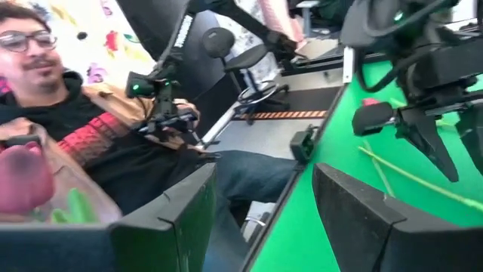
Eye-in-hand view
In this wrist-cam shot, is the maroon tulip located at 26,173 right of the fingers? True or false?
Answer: false
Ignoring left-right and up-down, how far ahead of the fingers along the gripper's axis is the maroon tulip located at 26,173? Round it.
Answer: The axial distance from the jaws to the maroon tulip located at 26,173 is 4 cm.
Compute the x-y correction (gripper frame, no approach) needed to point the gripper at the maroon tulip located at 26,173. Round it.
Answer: To line the gripper up with the maroon tulip located at 26,173 in its own frame, it should move 15 cm left and 2 cm down.
